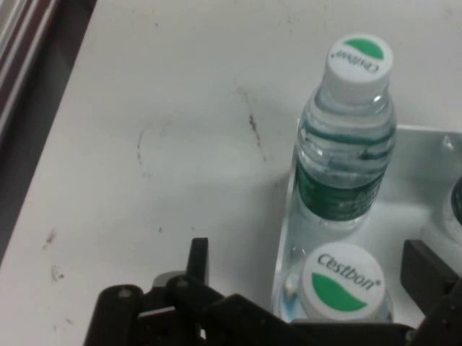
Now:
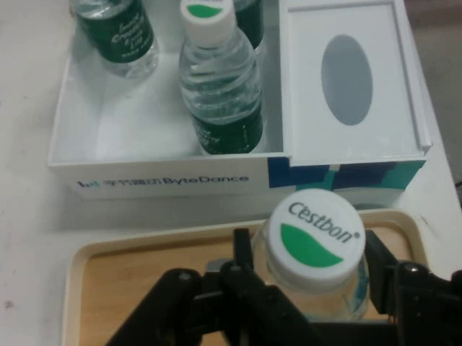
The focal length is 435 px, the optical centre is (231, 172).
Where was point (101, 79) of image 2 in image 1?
[297, 227]
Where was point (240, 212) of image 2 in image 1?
out of view
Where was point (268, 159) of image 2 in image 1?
out of view
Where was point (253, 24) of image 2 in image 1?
out of view
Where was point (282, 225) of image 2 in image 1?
moved
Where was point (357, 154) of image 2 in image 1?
out of view
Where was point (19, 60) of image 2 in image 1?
[192, 177]
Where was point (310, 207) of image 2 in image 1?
moved
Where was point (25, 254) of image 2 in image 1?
out of view
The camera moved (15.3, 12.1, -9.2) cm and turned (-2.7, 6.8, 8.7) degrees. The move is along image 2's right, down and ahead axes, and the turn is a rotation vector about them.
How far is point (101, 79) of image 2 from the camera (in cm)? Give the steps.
Same point in image 1: (297, 227)
Lens distortion: small
Corrected for the turn = (297, 227) rotated by (2.7, -6.8, -8.7) degrees = (251, 199)
Disparity in x = 251 - 101 = 150 px
Pixels from centre = 251 - 231 = 20 px
Depth = (focal length × move right - pixels from centre × move ahead) / disparity = (435 × 15.3 - 20 × (-9.2)) / 150 = (6655.5 - (-184)) / 150 = 6839.5 / 150 = 45.6 cm
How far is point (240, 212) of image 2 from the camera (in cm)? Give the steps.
Same point in image 1: out of view, so can't triangulate
Depth by eye ≈ 40.2 cm
